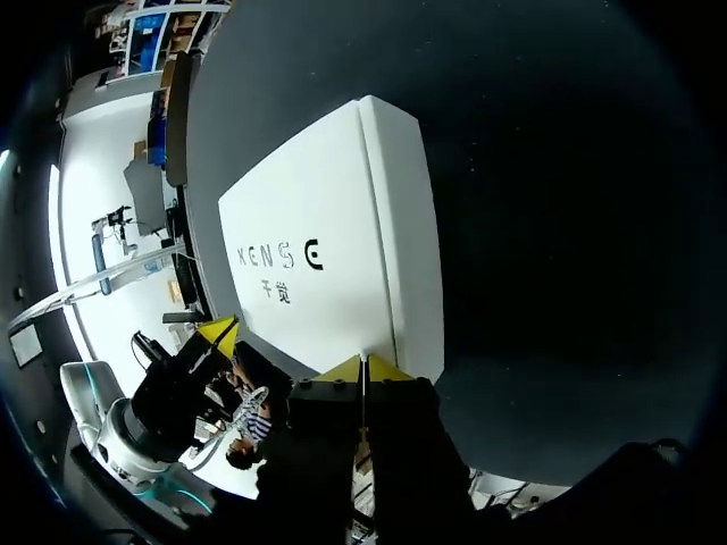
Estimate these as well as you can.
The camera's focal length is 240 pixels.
camera range to point (319, 353) = 131 mm
range to point (418, 196) = 88 mm
est. distance point (511, 234) to point (441, 378) = 91 mm
